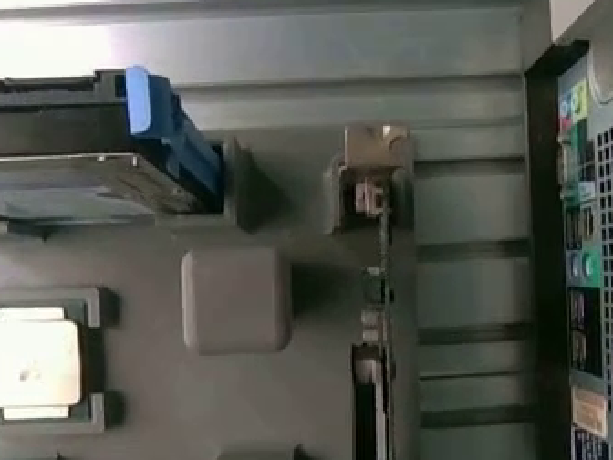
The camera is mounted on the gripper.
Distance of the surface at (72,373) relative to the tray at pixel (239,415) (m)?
It comes to 0.077 m.
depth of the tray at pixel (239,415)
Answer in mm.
Around 331 mm.
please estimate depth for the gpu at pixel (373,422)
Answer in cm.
Maybe 25.5 cm.
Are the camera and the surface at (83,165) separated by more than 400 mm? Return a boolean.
false
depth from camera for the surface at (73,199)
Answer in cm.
25.7 cm from the camera.
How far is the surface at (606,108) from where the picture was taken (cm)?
Roughly 27.5 cm.
